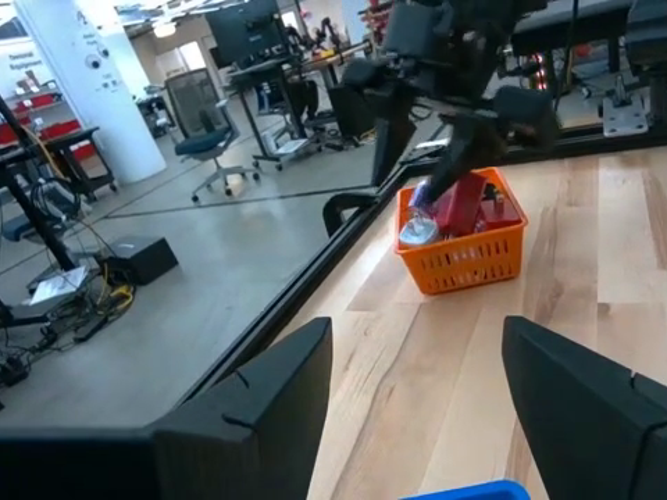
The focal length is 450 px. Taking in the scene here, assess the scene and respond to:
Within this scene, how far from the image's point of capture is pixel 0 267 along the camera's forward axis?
3812 millimetres

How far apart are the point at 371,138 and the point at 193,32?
248.1cm

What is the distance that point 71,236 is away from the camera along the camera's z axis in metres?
3.79

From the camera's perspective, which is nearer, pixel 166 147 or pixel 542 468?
pixel 542 468

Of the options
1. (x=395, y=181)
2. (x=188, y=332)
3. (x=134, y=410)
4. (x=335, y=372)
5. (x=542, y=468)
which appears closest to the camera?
(x=542, y=468)

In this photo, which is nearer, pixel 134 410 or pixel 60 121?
pixel 134 410

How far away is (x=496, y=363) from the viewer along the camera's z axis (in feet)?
1.01

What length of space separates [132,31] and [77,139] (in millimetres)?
1334

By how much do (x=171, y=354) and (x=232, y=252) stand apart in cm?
100.3

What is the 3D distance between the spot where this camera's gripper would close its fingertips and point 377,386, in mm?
236

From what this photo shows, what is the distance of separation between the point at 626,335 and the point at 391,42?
0.878 feet

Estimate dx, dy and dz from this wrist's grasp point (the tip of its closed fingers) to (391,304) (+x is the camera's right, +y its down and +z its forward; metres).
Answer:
(0.033, 0.031, 0.309)

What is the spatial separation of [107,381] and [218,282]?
773 millimetres

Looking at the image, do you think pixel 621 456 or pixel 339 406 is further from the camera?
pixel 339 406

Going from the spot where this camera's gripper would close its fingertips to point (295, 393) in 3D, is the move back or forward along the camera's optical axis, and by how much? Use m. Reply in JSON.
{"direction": "back", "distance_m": 0.034}

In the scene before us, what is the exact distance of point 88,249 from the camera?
3503 mm

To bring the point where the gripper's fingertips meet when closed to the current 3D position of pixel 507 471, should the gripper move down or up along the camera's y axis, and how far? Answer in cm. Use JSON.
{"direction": "down", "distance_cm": 10.2}

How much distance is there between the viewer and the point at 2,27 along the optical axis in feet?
15.91

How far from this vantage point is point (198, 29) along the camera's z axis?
16.730ft

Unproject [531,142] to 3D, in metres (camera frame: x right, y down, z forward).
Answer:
(0.156, -0.085, 0.340)

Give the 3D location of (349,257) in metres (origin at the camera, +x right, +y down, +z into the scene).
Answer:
(0.020, 0.009, 0.528)

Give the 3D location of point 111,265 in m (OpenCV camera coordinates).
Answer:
(-1.474, 0.108, 3.175)

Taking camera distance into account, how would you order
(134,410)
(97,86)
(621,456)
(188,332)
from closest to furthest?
(621,456), (134,410), (188,332), (97,86)

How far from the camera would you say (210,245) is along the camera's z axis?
3.30 meters

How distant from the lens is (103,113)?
202.45 inches

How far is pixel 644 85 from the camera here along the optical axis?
0.54 metres

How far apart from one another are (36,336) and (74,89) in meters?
3.25
